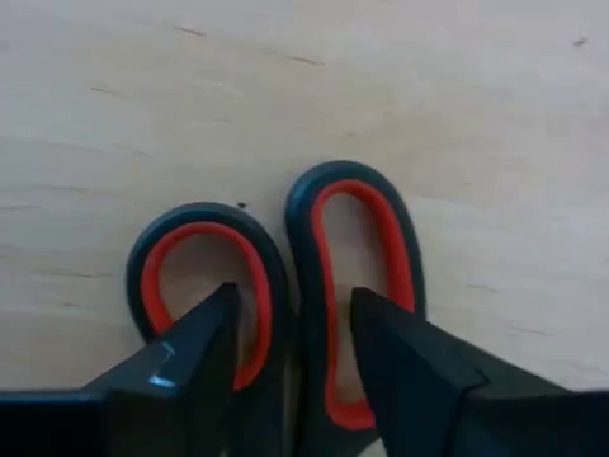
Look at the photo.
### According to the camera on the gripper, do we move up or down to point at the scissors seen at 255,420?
down

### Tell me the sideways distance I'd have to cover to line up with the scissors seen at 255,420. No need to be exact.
left by 0.01 metres

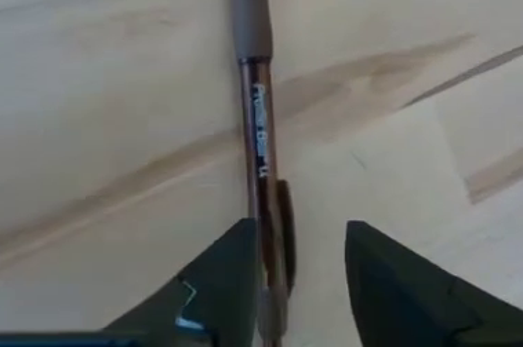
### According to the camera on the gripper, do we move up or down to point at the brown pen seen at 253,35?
up

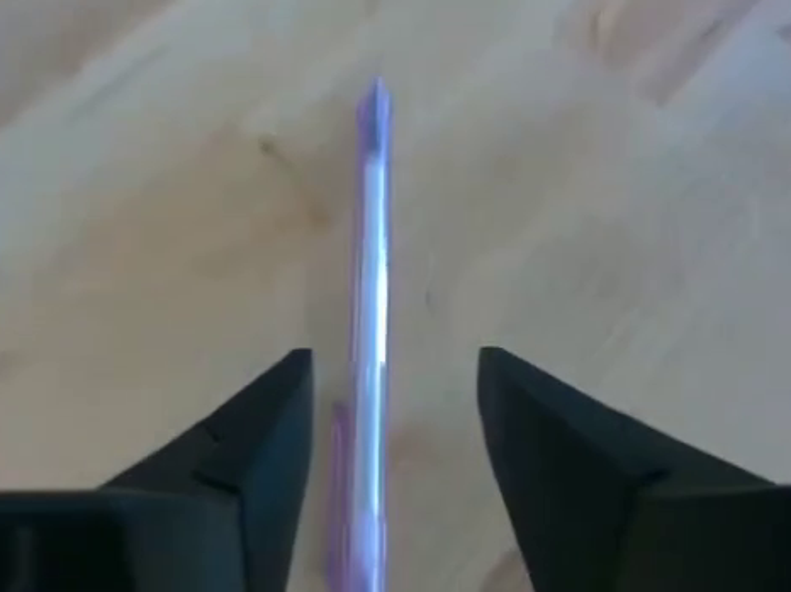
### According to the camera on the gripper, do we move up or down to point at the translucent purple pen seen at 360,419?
down

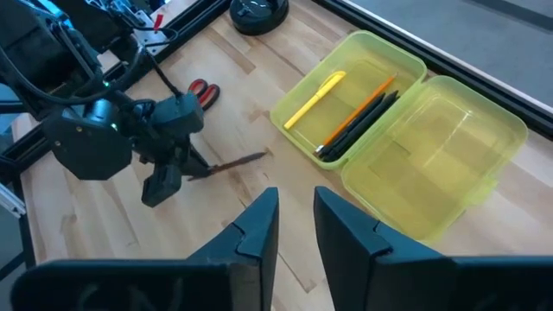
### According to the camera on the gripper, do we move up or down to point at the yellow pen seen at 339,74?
up

